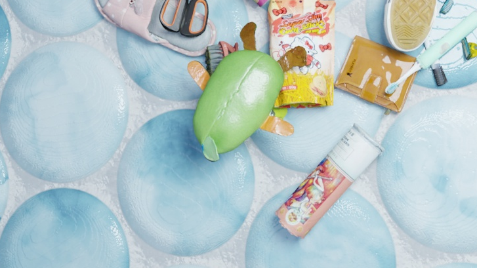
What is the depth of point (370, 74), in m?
1.077
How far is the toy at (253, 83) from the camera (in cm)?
104.4
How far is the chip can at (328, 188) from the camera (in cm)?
106.1
